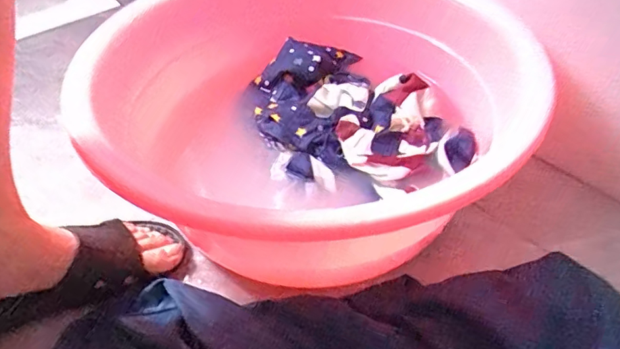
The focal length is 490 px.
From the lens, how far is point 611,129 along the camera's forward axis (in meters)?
0.561

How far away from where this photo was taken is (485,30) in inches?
22.77

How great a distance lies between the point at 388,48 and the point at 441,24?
3.20 inches

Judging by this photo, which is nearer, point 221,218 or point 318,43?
point 221,218

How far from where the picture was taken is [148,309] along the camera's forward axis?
0.506 meters

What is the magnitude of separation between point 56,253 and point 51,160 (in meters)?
0.266

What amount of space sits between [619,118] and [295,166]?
367 millimetres

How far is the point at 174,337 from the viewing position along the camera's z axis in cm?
49.0

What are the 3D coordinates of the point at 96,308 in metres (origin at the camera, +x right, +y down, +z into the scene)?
(-0.218, 0.137, 0.508)

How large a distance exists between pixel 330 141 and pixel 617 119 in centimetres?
32.3

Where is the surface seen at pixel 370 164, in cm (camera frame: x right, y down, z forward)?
(6.9, -1.1, 56.0)

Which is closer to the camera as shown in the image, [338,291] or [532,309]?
[532,309]

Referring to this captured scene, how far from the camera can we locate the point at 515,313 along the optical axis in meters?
0.470

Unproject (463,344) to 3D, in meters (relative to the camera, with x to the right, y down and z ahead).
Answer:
(0.145, 0.160, 0.462)

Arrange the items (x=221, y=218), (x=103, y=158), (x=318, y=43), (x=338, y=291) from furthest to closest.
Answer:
(x=318, y=43)
(x=338, y=291)
(x=103, y=158)
(x=221, y=218)

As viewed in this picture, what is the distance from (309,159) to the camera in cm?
57.5

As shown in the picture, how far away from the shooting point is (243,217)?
1.178ft

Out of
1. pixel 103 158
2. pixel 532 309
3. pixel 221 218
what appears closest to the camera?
pixel 221 218

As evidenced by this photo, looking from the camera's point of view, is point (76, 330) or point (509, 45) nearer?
point (76, 330)

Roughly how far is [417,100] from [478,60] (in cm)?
9.4

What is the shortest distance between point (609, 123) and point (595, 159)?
0.062m

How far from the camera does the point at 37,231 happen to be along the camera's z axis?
474 millimetres

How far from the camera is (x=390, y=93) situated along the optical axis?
62.5 centimetres
